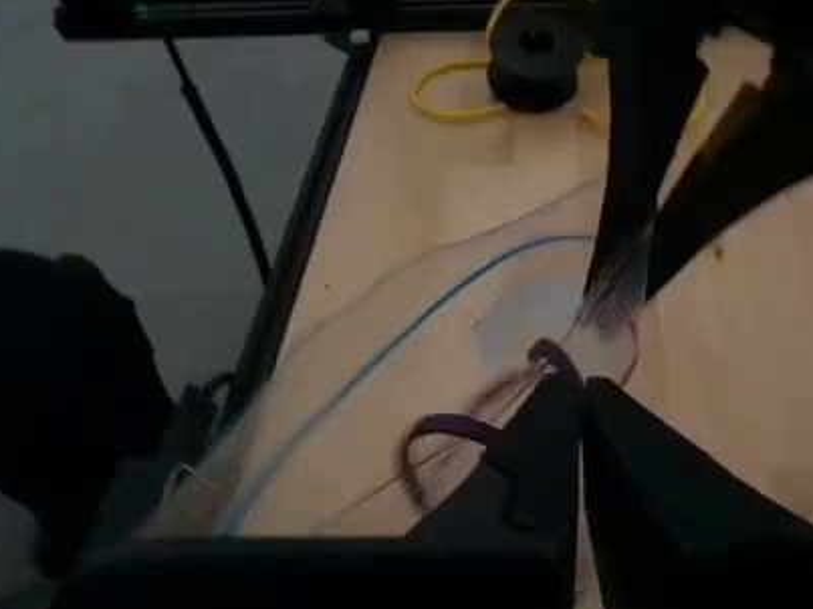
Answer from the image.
will need to grip the small black spool at (535, 41), how wide is it
(in centimeters) Digits only.
Answer:
5.9
